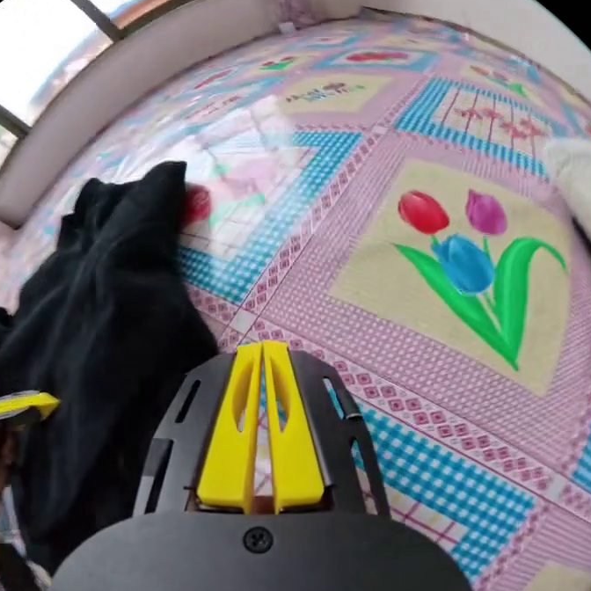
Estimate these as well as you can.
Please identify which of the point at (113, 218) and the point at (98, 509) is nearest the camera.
point at (98, 509)
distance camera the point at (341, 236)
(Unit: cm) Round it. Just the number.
24
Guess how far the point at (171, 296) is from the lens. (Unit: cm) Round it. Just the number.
22
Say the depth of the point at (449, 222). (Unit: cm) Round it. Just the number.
21
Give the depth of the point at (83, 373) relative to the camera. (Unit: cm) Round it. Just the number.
17
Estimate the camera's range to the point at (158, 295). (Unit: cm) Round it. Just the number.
22
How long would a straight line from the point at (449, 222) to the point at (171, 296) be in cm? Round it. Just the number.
27
